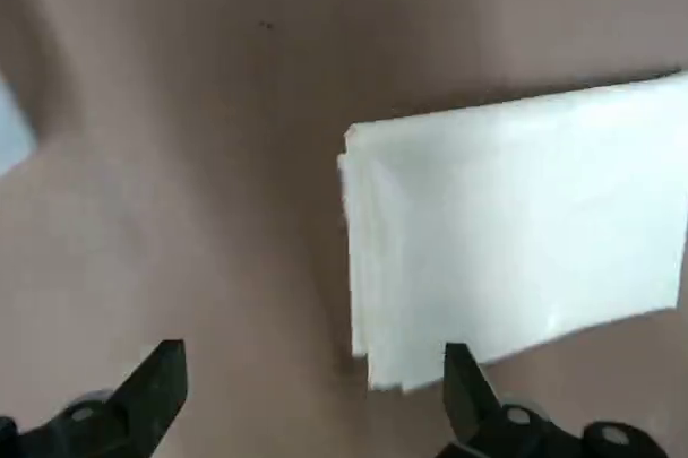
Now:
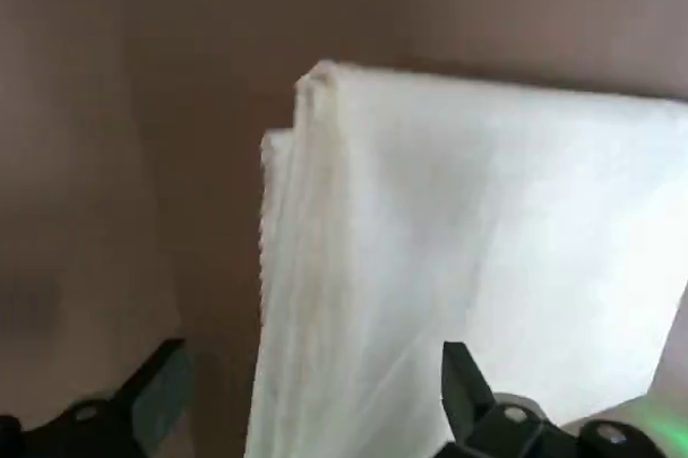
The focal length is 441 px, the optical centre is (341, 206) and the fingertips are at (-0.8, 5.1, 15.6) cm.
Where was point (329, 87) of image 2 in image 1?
[358, 138]
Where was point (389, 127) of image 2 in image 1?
[399, 154]
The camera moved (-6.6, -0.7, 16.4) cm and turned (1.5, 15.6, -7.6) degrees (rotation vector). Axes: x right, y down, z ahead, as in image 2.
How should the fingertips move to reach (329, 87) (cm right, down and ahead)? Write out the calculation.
In image 1: (358, 138)
Lens distortion: small
Corrected for the turn = (358, 138) rotated by (-1.5, -15.6, 7.6) degrees = (245, 143)
Shift in x = 245 − 329 = -84 px
Pixels from centre = 245 − 341 = -96 px
Depth = (focal length × move right − pixels from centre × move ahead) / shift = (441 × (-6.6) − (-96) × 16.4) / (-84) = (-2910.6 − (-1574.4)) / (-84) = -1336.2 / (-84) = 15.9 cm
Right of the camera = (x − centre x) × depth / focal length = (329 − 341) × 15.9 / 441 = -0.4 cm
Down from the camera = (y − centre y) × depth / focal length = (87 − 206) × 15.9 / 441 = -4.3 cm
Offset = (right, down, depth) − fingertips = (-0.4, -4.3, 15.9) − (-0.8, 5.1, 15.6) = (0.4, -9.4, 0.3) cm
If I closed now, would that point be between the fingertips? no
